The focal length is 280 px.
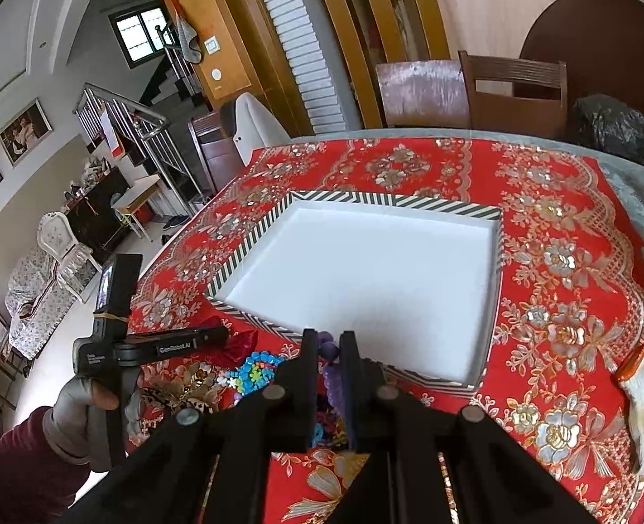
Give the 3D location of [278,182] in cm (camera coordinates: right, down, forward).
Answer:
(-9.5, -17.5, 58.9)

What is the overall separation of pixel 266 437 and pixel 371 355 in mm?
204

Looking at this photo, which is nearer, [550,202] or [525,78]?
[550,202]

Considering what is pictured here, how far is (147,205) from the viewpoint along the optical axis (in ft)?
9.309

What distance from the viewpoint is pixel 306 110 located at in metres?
1.211

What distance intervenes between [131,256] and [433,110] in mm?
1051

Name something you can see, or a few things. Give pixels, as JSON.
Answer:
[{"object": "blue bead bracelet", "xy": [255, 370]}, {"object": "purple bead bracelet", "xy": [330, 351]}, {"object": "black bag", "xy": [617, 129]}]

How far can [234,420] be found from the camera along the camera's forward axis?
6.7 cm

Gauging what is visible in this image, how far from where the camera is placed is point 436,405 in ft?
0.664

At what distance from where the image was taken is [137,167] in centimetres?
245.1

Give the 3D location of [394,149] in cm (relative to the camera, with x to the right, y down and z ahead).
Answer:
(15.5, -24.2, 54.7)

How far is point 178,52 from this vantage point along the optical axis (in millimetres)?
2574

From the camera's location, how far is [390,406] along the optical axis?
0.073 metres

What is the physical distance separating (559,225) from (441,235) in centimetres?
18.7

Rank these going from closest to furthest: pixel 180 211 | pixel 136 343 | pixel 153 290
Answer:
pixel 136 343, pixel 153 290, pixel 180 211

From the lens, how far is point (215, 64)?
3.451ft

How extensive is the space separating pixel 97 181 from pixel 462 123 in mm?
3773

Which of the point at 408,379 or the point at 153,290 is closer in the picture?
the point at 408,379
